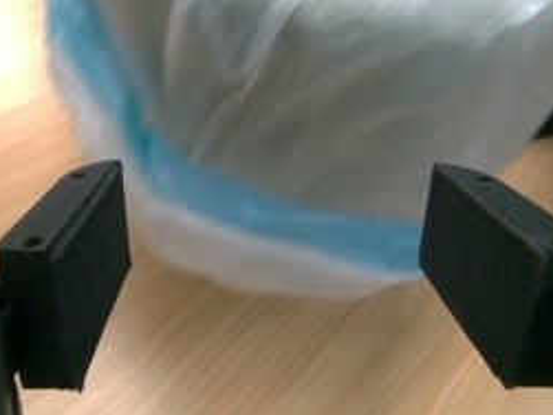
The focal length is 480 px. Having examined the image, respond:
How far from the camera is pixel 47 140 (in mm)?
339

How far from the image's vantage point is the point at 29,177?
1.044 ft

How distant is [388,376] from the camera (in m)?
0.281

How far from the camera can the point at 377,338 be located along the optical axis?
0.293 metres

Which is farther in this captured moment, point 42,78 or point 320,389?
point 42,78

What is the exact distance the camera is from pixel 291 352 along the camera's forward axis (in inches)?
11.02

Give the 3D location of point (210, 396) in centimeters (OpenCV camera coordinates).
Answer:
(-3.6, 10.3, 25.7)

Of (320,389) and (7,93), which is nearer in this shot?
(320,389)

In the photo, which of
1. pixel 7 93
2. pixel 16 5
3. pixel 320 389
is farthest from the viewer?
pixel 16 5

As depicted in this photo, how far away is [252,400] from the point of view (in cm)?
26.0

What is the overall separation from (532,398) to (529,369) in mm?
246

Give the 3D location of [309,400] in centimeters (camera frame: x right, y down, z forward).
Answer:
(1.8, 10.7, 26.5)

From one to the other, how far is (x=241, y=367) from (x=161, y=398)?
46 millimetres

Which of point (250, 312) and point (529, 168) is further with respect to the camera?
point (529, 168)

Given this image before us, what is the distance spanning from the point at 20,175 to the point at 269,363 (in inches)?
8.23

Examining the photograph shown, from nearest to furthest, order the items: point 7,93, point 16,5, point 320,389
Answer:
point 320,389
point 7,93
point 16,5

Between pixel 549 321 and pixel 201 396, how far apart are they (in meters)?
0.214

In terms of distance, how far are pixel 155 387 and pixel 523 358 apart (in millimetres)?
215

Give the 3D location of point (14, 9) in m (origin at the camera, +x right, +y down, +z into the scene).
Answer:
(-0.238, -0.179, 0.418)

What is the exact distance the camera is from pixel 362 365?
0.927ft

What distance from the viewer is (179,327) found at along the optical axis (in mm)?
276

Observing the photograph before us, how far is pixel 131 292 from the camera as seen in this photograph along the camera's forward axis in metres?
0.283
